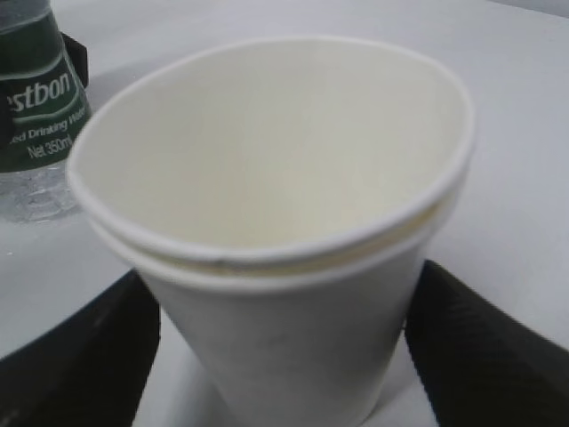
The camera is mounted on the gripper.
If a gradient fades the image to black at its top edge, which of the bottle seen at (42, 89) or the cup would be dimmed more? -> The bottle
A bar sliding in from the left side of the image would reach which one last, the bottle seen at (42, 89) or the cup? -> The cup
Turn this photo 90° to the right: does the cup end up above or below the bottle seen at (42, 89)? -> Below
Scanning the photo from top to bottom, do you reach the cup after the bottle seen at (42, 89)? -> Yes
